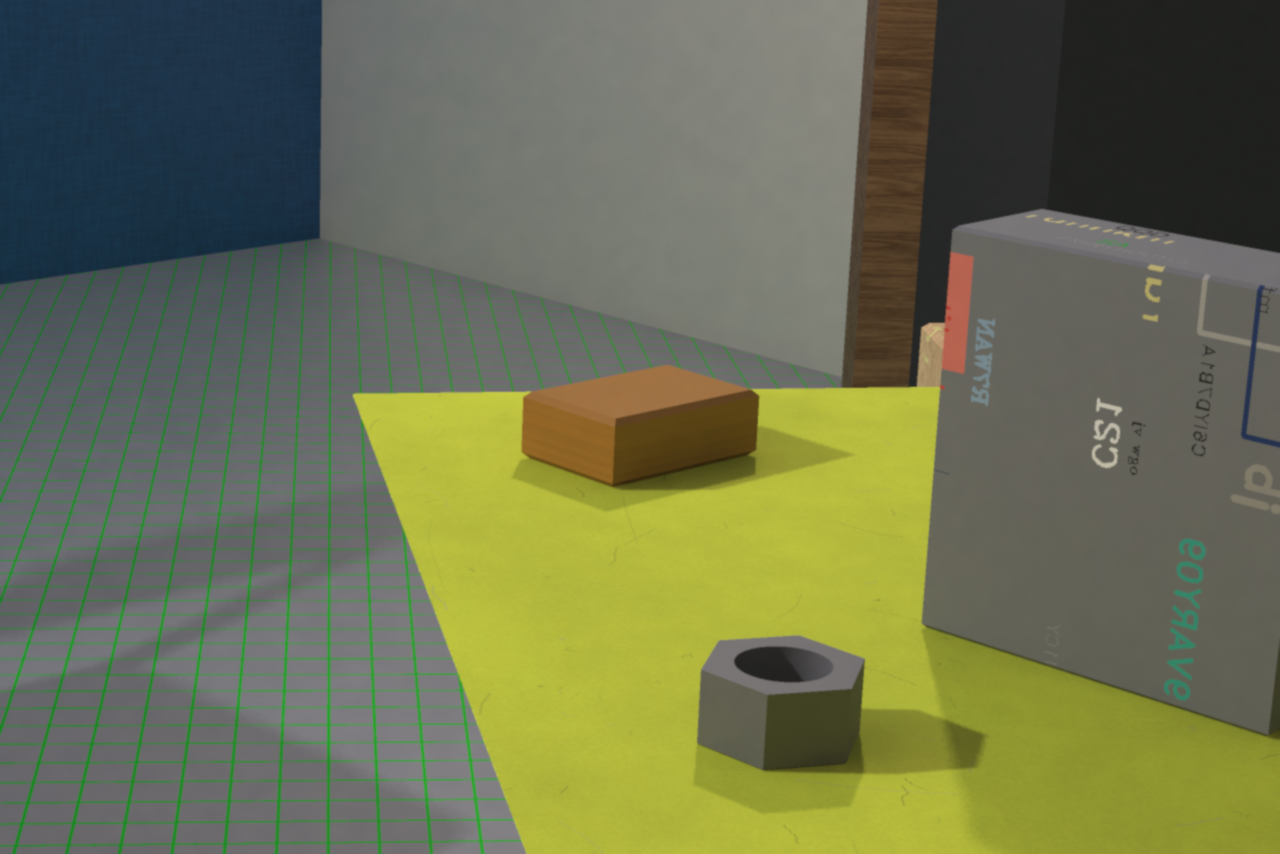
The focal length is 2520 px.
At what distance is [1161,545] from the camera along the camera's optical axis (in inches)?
17.70

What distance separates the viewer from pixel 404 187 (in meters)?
4.511

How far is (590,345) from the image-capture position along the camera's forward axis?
3.996m

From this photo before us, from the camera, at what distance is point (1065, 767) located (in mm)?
426

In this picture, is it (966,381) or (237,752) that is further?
(237,752)

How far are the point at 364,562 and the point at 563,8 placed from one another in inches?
59.00

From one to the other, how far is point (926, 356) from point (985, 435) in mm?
270

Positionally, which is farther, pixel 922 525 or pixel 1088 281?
pixel 922 525

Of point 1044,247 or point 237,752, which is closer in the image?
point 1044,247

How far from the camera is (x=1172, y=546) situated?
44.8 centimetres

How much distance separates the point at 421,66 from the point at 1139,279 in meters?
4.056

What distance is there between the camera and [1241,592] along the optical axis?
440mm

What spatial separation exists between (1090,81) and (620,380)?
1.174 m

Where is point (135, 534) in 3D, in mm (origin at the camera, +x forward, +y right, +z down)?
(2999, -599, 128)

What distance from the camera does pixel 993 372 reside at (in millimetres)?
467

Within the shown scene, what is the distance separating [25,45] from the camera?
4158 millimetres

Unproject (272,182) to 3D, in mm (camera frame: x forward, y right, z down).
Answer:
(4593, -669, -445)
